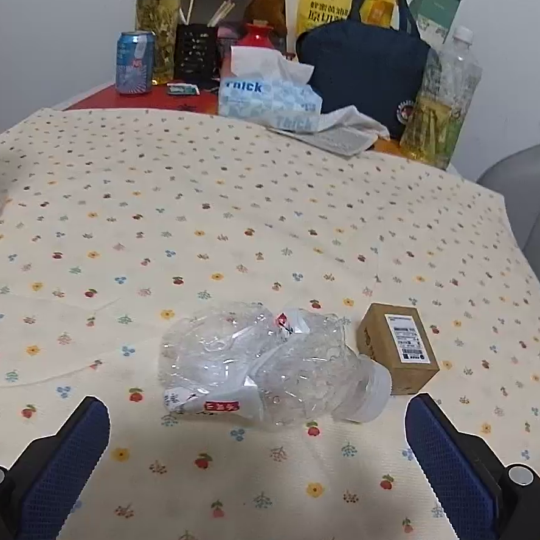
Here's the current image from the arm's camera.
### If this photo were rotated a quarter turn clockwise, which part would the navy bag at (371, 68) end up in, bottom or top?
bottom

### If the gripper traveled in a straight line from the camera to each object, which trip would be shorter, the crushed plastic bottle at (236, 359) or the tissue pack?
the crushed plastic bottle

